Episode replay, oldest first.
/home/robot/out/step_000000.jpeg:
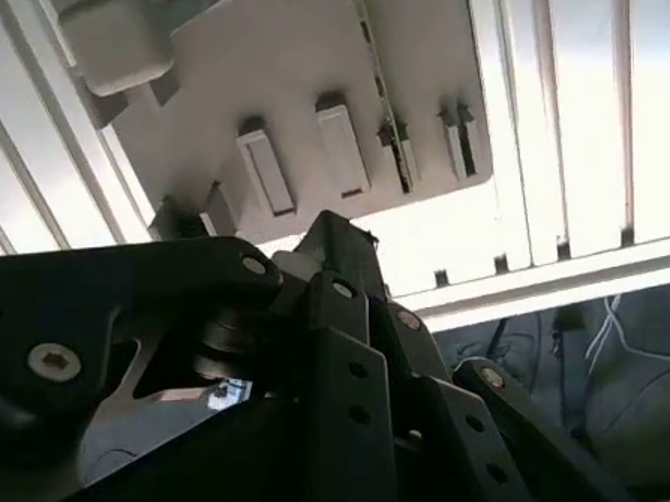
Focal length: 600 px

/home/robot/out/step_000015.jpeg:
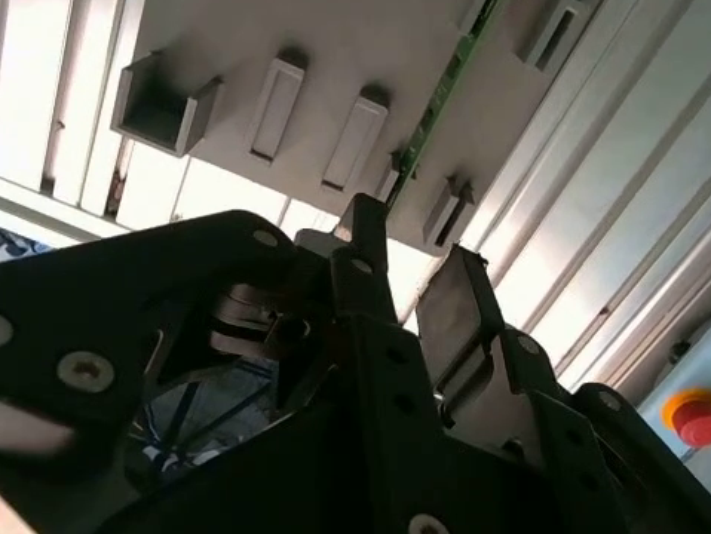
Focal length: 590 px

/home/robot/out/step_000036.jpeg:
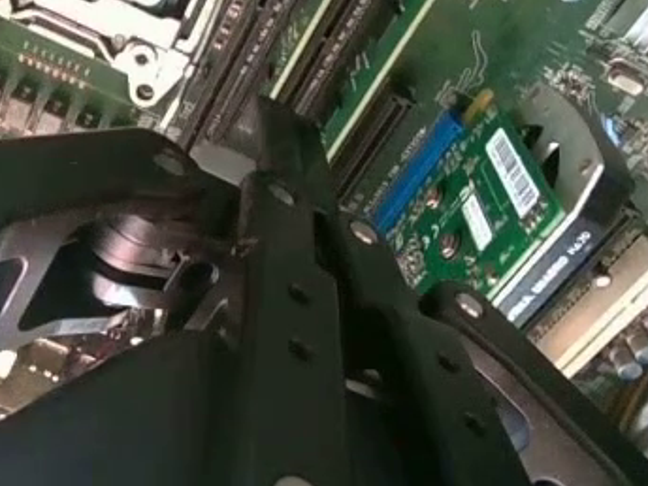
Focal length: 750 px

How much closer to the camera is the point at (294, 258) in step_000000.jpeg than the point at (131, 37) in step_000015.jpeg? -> 18.3 centimeters
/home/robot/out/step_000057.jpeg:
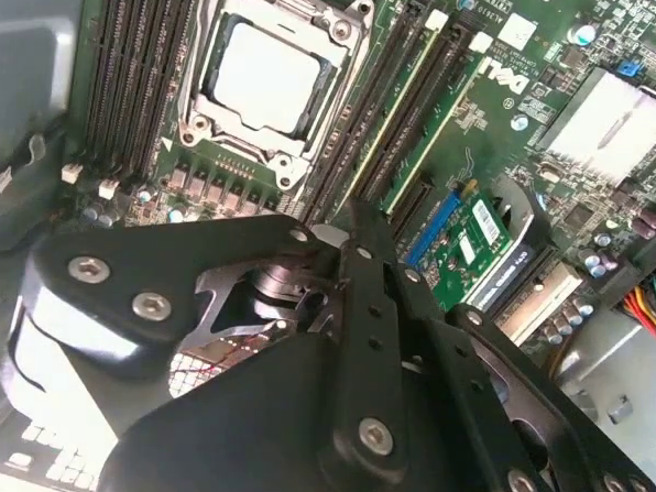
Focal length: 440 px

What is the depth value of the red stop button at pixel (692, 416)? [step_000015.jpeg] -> approximately 35.1 centimeters
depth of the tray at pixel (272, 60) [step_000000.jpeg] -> approximately 32.7 centimeters
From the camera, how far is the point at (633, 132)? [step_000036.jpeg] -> approximately 23.6 centimeters
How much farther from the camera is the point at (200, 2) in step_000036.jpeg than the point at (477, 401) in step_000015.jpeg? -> 8.3 centimeters
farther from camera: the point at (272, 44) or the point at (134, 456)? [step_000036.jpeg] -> the point at (272, 44)
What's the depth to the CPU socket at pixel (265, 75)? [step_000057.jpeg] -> approximately 20.6 centimeters
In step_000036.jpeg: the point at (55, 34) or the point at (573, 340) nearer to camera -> the point at (55, 34)
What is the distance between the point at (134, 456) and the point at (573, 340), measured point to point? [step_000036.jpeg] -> approximately 22.1 centimeters
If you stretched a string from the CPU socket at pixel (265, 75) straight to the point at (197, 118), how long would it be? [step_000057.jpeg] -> approximately 4.2 centimeters
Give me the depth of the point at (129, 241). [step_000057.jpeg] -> approximately 8.6 centimeters
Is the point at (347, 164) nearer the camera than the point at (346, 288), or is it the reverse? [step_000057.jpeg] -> the point at (346, 288)
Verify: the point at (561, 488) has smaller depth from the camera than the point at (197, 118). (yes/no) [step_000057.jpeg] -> yes
